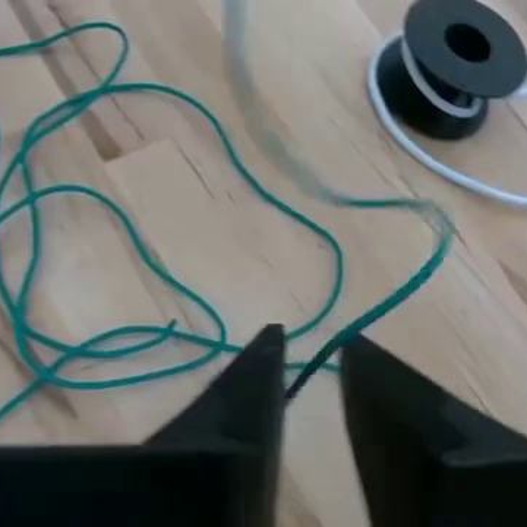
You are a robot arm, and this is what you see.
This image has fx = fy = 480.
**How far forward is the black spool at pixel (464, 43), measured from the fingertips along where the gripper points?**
About 6.8 inches.

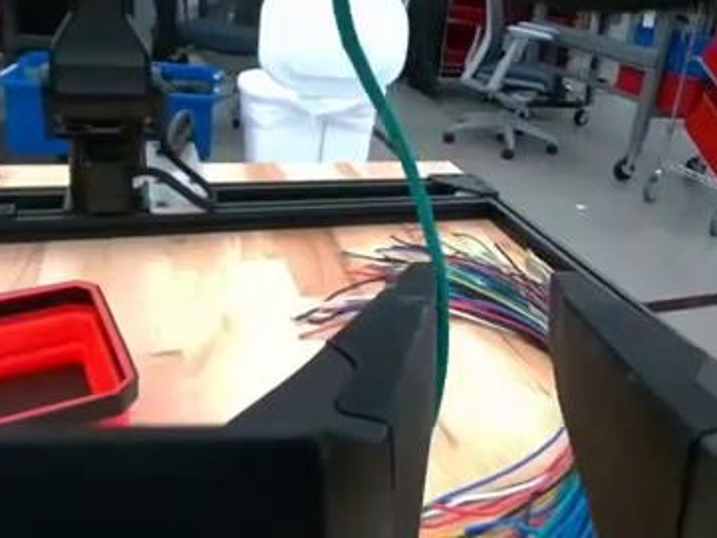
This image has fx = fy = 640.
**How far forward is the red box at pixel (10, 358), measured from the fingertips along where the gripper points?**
About 7.8 inches.

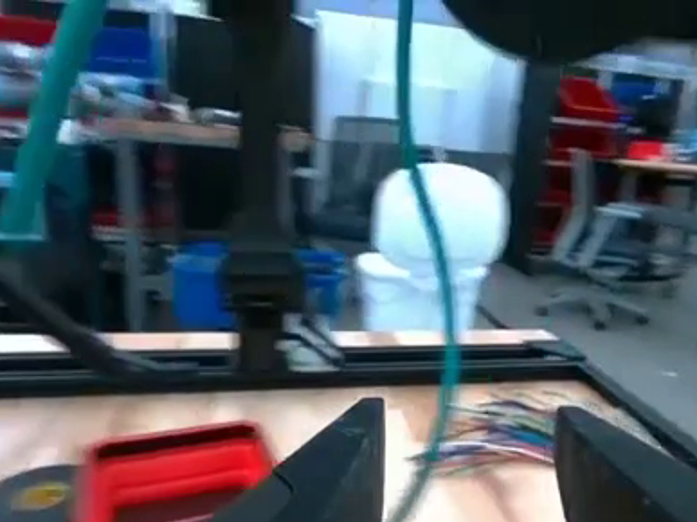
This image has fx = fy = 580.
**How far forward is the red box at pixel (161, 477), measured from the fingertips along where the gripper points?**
About 9.7 inches.

